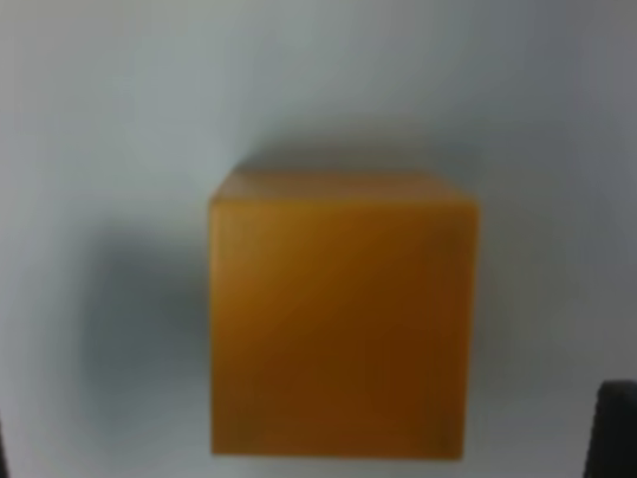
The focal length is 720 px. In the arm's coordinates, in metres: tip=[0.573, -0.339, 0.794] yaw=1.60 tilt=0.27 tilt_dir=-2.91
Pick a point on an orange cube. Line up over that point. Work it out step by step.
Orange cube: pixel (342, 316)
Spot straight below the gripper: (281, 425)
Offset right in the picture ≈ 0.010 m
Offset up in the picture ≈ 0.021 m
Picture right, in the arm's axes = (cos(yaw), sin(yaw)) = (cos(1.60), sin(1.60)) = (-0.029, 1.000)
Picture up, in the arm's axes = (-sin(yaw), cos(yaw)) = (-1.000, -0.029)
Move = offset right * picture right + offset up * picture up = 0.010 * (-0.029, 1.000) + 0.021 * (-1.000, -0.029) = (-0.021, 0.009) m
Goal = tip + move = (0.573, -0.339) + (-0.021, 0.009) = (0.552, -0.330) m
Length of the move = sqrt((-0.021)^2 + 0.009^2) = 0.023 m
Lined up already (within 0.02 m)? 0.023 >= 0.02, so no
